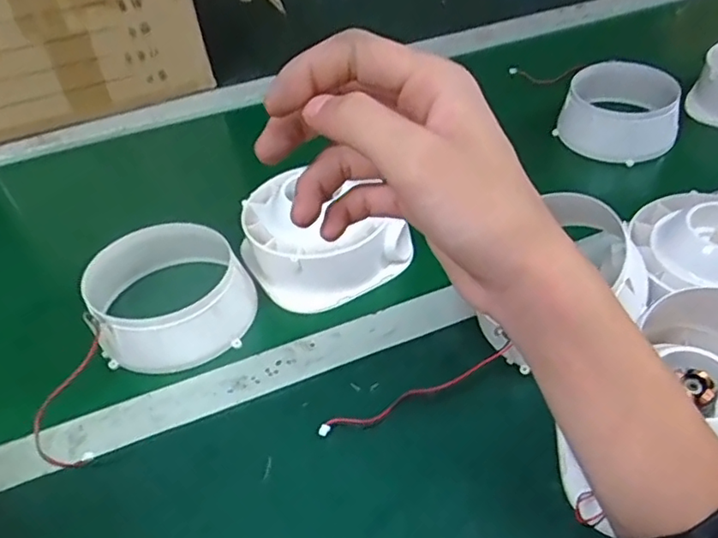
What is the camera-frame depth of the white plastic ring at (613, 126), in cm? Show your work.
Edge pixels: (558, 113), (679, 113)
True size across the line of sight ≈ 13.4 cm
Size in pixels = 679 - 558 = 121 px
Focal length ≈ 590 px
Depth = focal length · true size / size in pixels = 590 · 13.4 / 121 = 65.3 cm
